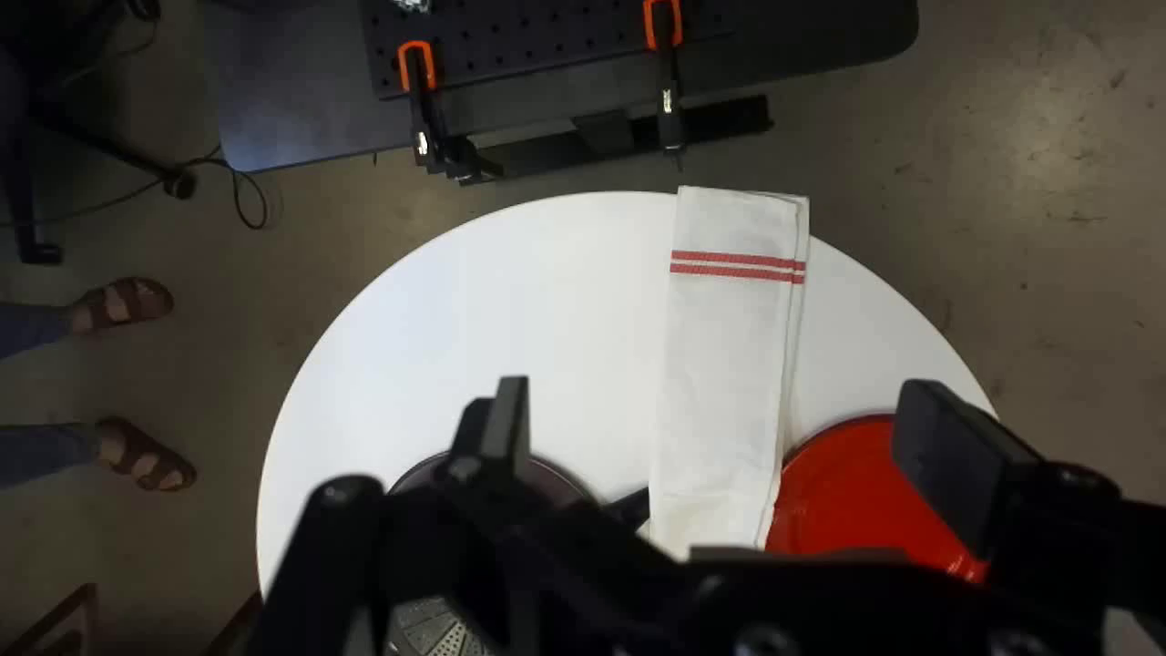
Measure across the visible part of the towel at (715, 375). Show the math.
Real size ≈ 14.1 cm
Endpoints: (662, 370), (791, 383)
Size in the image = sqrt((791 - 662)^2 + (383 - 370)^2) = 130 px
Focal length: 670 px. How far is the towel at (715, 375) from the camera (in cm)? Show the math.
Depth = focal length * real size / size in the image = 670 * 14.1 / 130 = 72.7 cm
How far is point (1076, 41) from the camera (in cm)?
132.1
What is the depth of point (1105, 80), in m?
1.320
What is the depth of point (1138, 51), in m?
1.305
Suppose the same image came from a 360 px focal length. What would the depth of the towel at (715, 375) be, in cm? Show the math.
Depth = focal length * real size / size in the image = 360 * 14.1 / 130 = 39.0 cm
